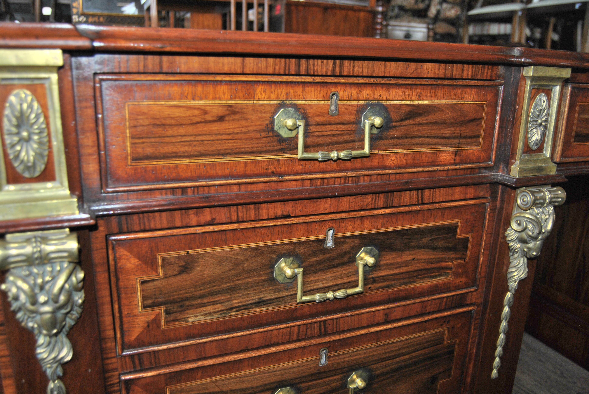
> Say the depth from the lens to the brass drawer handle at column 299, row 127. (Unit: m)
Its depth is about 0.625 meters.
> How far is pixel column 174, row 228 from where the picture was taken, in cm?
I'd estimate 61.3 centimeters.
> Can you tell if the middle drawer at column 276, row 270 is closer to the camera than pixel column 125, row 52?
no
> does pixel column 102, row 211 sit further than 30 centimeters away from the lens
yes
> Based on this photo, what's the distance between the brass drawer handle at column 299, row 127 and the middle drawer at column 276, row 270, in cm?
Best guess: 16.7 centimeters.
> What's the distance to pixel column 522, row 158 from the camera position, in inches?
The camera is 28.2 inches from pixel column 522, row 158.
